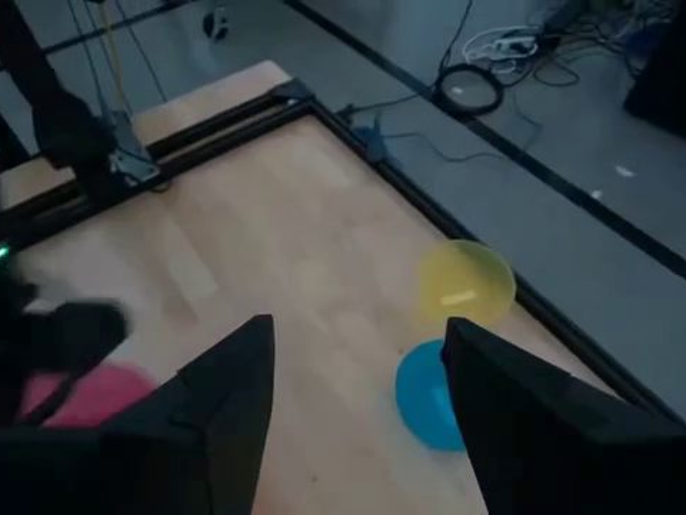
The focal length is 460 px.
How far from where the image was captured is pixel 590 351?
547mm

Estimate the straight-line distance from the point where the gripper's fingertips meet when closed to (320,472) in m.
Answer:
0.422

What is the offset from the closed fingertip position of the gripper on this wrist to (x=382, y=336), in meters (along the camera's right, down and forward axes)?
(0.044, 0.077, 0.460)

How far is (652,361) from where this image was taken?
1336 mm

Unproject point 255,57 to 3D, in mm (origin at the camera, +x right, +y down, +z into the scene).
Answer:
(-429, -965, 2220)

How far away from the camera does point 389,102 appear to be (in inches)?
79.04

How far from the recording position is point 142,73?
2.154 metres

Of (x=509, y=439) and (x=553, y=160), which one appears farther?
(x=553, y=160)

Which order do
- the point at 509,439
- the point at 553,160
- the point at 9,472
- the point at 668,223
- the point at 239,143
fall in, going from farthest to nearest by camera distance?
the point at 553,160 → the point at 668,223 → the point at 239,143 → the point at 509,439 → the point at 9,472

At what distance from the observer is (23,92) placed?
50.5 centimetres

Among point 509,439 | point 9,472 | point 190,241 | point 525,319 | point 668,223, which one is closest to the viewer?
point 9,472

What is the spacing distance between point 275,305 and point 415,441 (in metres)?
0.231

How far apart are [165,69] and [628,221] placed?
2056 millimetres

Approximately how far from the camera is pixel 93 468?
3.6 centimetres

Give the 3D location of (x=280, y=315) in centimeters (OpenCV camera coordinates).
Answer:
(-7.9, 7.3, 58.3)

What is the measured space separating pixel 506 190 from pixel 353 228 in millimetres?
1200

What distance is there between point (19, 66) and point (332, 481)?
22.01 inches

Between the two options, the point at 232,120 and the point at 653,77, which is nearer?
the point at 232,120

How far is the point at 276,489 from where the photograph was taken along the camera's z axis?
467 mm

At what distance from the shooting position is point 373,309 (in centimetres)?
59.2

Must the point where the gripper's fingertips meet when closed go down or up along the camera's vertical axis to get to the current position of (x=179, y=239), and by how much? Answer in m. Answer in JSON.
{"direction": "up", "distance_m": 0.044}

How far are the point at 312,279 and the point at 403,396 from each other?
0.623ft

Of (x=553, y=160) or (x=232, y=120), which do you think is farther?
(x=553, y=160)

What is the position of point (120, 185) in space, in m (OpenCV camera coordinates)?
(-0.337, -0.109, 0.679)

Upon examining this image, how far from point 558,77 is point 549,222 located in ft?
2.849

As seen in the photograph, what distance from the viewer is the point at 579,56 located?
2209 millimetres

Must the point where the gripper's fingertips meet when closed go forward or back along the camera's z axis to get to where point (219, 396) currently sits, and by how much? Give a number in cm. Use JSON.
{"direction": "back", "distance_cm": 4.3}
